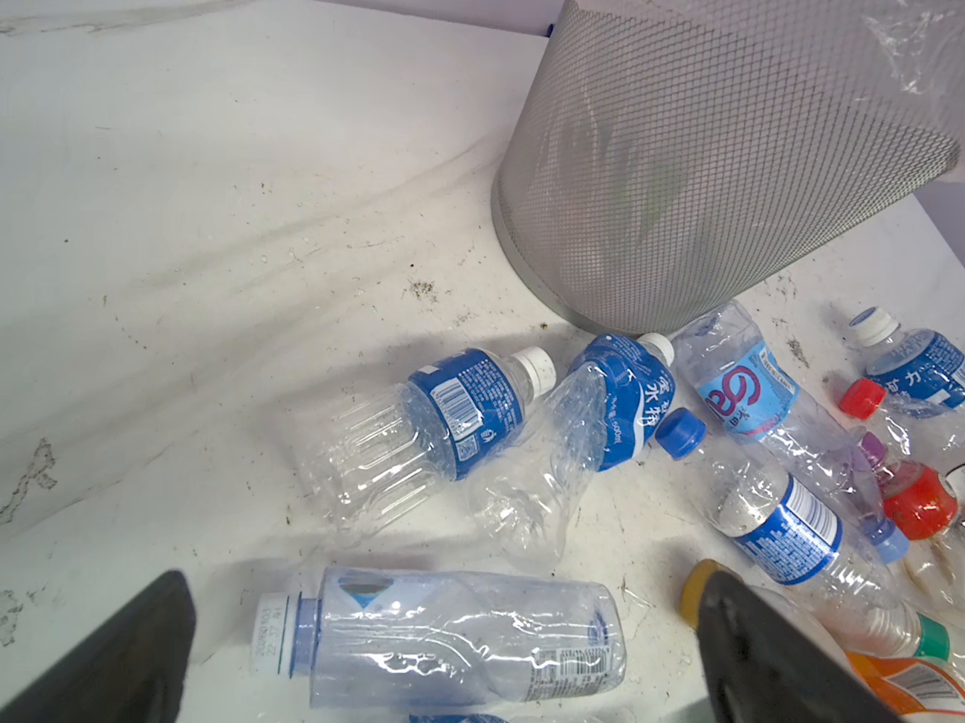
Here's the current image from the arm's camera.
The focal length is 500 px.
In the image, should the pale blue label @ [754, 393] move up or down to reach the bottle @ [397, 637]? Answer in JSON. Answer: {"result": "down"}
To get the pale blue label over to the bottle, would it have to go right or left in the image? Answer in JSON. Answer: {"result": "left"}
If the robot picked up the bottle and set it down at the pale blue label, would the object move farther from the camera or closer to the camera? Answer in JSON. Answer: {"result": "farther"}
